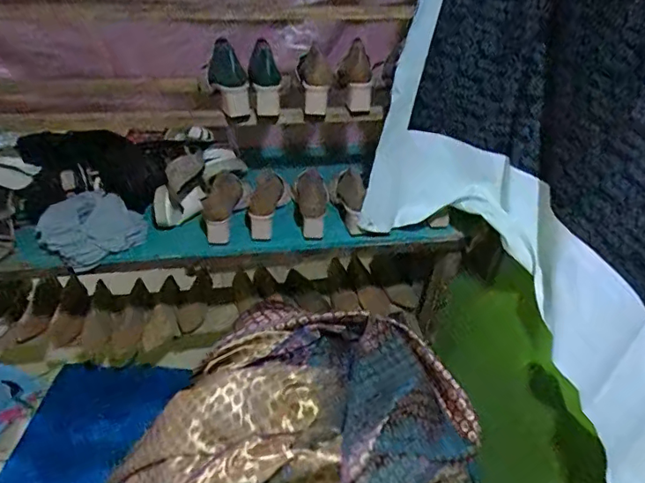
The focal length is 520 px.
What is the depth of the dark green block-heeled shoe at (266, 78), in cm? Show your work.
Opposite edges: (258, 38), (274, 118)
True span parallel to the image plane: about 17.7 cm
Span in the image = sqrt((274 - 258)^2 + (118 - 38)^2) = 82 px
Distance from the camera = focal length * true span / span in the image = 520 * 17.7 / 82 = 112.2 cm
